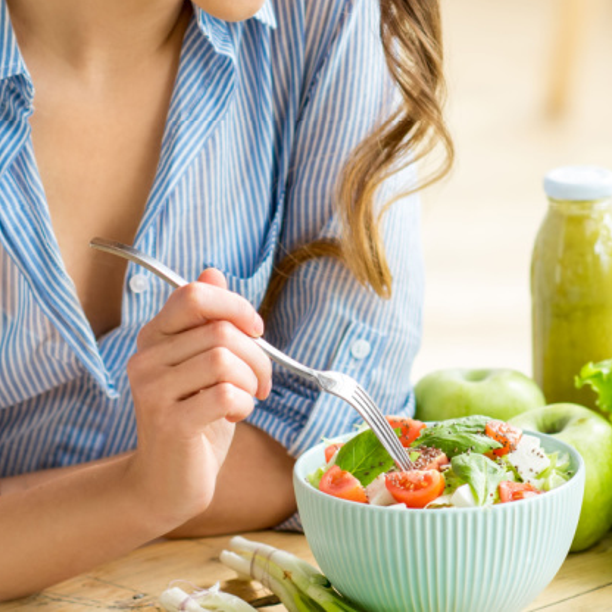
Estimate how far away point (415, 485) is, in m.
1.93
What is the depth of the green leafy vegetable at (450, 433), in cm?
198.2
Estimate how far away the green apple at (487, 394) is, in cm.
215.0
